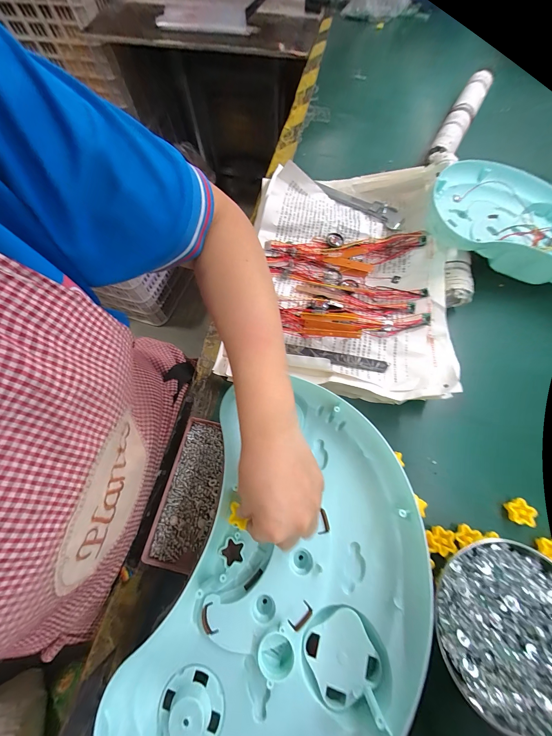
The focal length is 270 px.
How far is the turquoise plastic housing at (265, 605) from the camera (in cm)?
25.2
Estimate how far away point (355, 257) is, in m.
0.41
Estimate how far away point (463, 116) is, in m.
0.54
